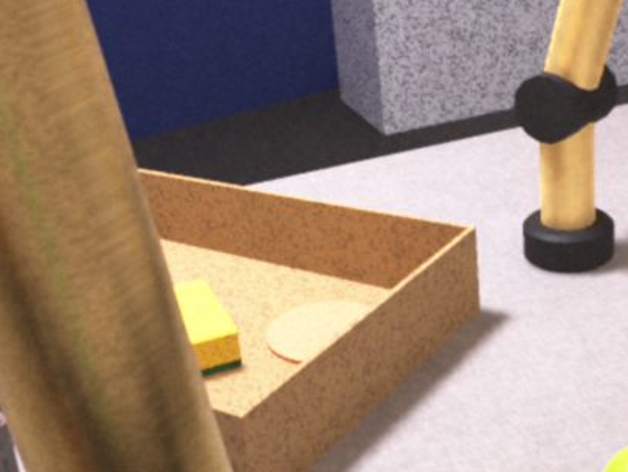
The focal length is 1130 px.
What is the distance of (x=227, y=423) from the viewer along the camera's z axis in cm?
69.8

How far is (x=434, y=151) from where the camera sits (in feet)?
4.184

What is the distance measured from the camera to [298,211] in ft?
3.287

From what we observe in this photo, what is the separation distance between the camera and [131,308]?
31.0 cm
